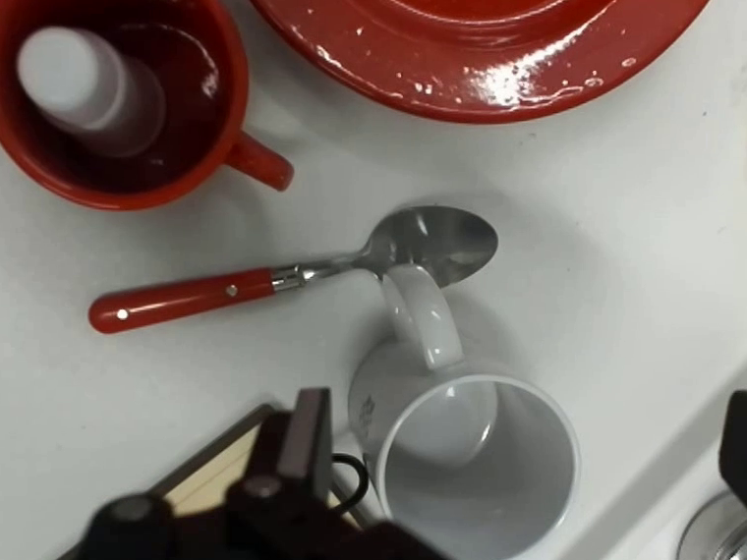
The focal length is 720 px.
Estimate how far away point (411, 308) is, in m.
0.293
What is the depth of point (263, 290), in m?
0.340
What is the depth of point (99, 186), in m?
0.271
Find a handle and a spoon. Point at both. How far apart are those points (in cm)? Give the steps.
Handle: pixel (136, 308), depth ≈ 33.0 cm
Spoon: pixel (437, 238), depth ≈ 34.0 cm
Gap across the image ≈ 14.3 cm
Depth gap = 34.0 - 33.0 = 1.0 cm
Straight-line distance = √(gap across the image² + depth gap²) = √(14.3² + 1.0²) = 14.3 cm
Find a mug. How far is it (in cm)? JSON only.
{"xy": [157, 14], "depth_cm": 30.0}
